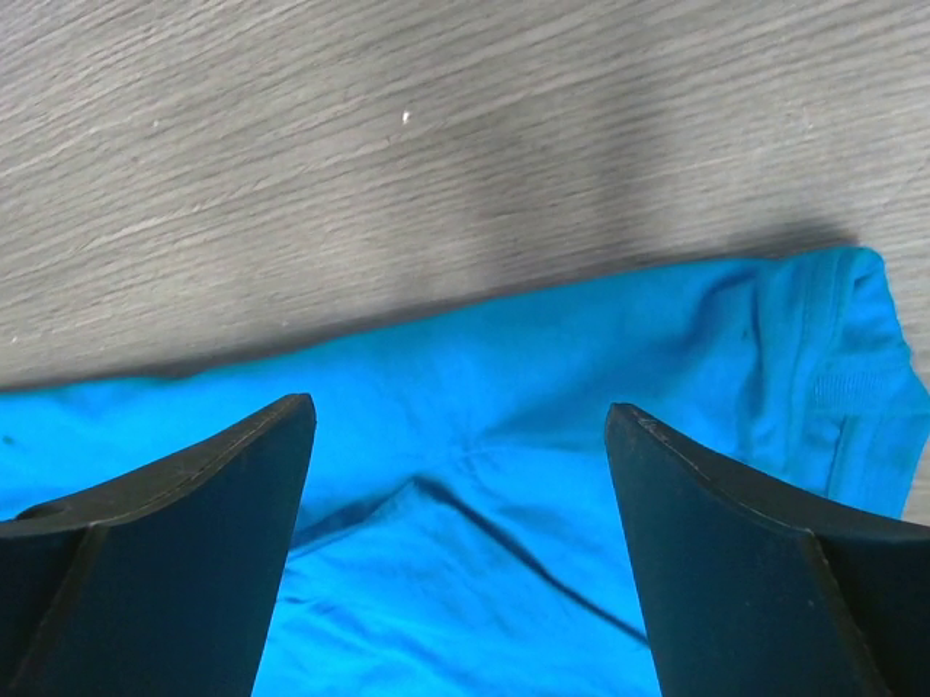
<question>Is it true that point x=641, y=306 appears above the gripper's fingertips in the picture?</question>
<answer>Yes.</answer>
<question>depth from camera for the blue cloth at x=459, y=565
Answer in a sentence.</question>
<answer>Seen from the camera, the blue cloth lies at a depth of 23.1 cm.</answer>
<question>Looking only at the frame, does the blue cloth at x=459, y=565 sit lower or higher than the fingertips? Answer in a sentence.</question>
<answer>In the frame, the blue cloth at x=459, y=565 appears lower than the fingertips.</answer>
